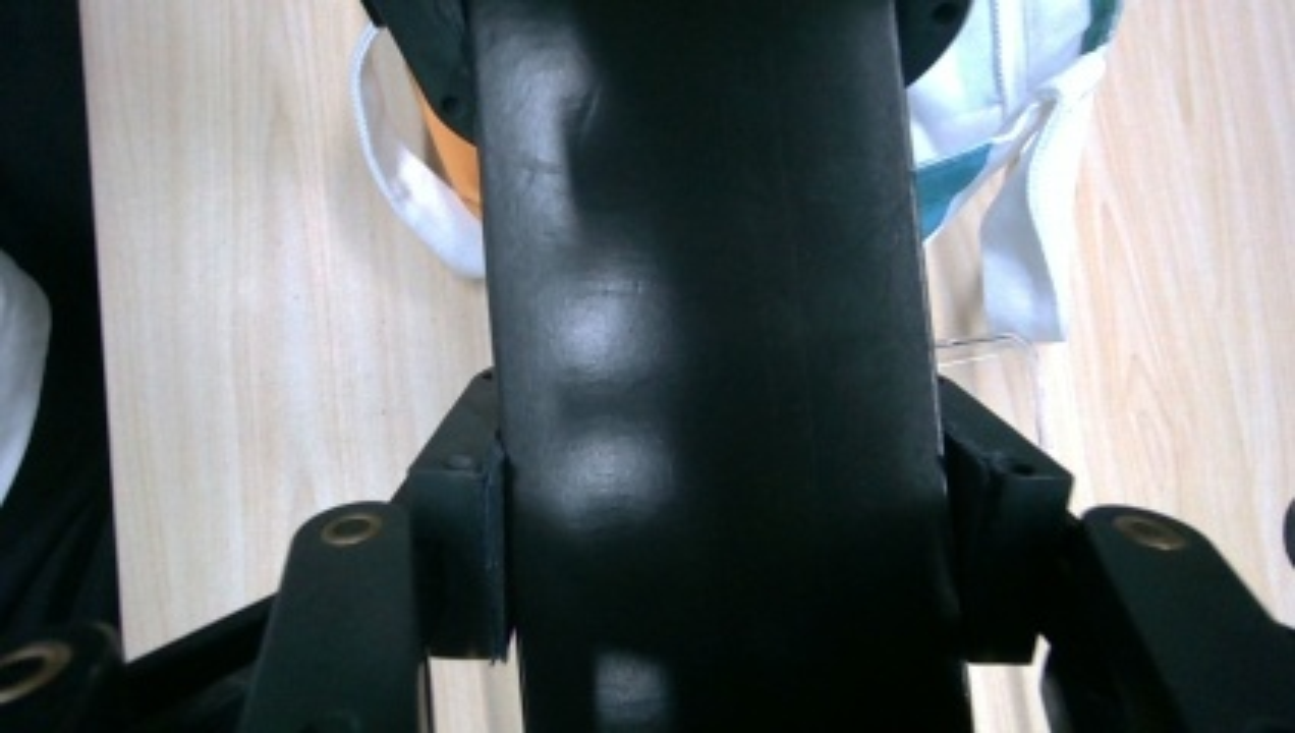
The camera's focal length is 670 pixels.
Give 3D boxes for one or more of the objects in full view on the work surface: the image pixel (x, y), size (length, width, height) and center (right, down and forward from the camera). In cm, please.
white strap: [1027, 239], [7.1, 2.2, 11.8], [11.5, -3.9, 22.8] cm

